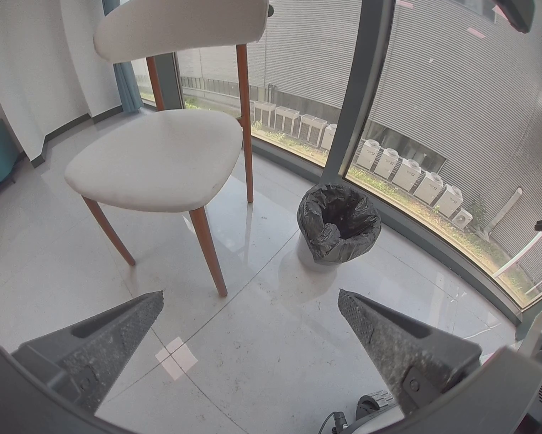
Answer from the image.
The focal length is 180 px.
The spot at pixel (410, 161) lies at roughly 66.1cm from the camera.
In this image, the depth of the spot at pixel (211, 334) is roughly 47.4cm.
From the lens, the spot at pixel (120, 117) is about 144.5cm away.
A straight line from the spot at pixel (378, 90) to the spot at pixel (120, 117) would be 232.6cm long.
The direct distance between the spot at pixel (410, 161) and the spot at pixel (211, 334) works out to 95.9cm.
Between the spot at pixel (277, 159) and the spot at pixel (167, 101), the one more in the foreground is the spot at pixel (277, 159).
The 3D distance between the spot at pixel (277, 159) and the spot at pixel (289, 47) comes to 57.0cm.
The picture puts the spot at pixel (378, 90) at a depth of 57.2cm.
